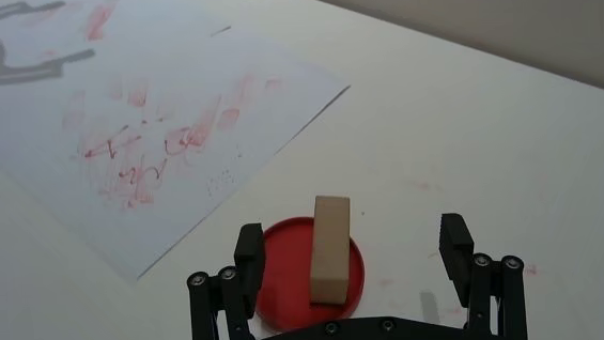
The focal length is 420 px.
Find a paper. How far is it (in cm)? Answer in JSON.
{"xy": [132, 144], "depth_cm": 28.6}
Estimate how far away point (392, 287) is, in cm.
23.6
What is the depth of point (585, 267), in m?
0.26
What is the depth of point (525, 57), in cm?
40.4
